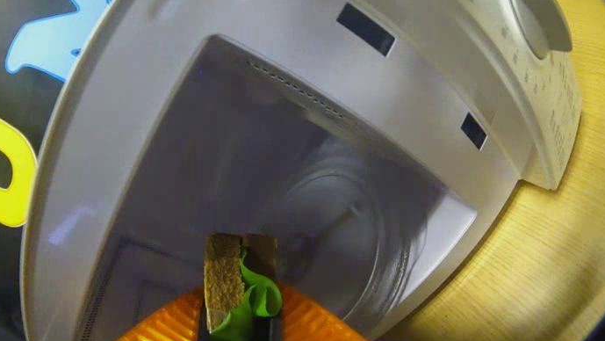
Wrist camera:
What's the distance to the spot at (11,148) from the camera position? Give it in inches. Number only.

14.2

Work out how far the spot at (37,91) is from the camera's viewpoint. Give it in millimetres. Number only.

356

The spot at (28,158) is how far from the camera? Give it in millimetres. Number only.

384

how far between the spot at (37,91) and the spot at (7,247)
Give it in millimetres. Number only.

454

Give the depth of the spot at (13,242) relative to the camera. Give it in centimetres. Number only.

39.7

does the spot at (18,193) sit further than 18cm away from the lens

yes

